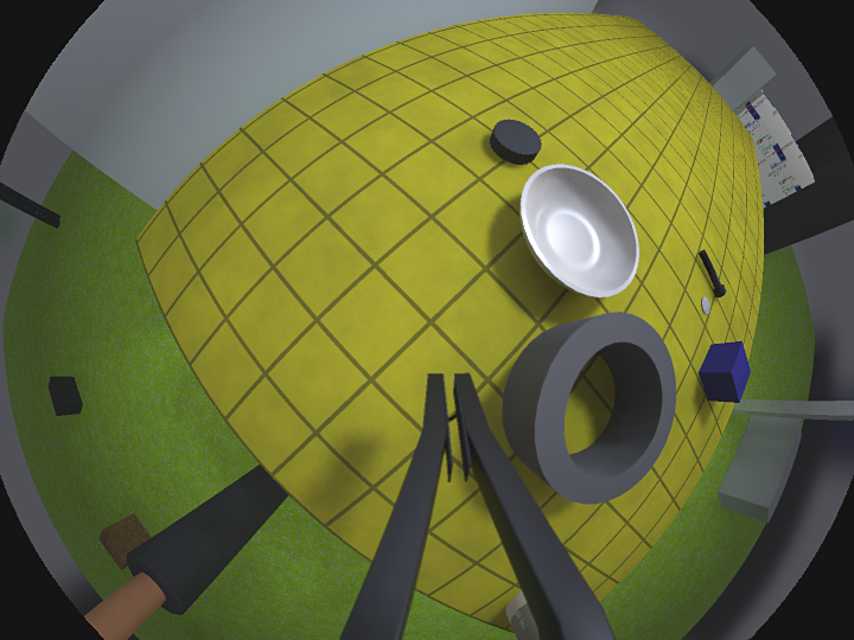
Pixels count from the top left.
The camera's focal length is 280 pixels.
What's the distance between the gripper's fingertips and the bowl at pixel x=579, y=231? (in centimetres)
15.8 centimeters
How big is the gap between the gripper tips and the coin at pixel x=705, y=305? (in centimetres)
29.1 centimeters
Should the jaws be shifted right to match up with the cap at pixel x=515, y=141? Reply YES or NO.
YES
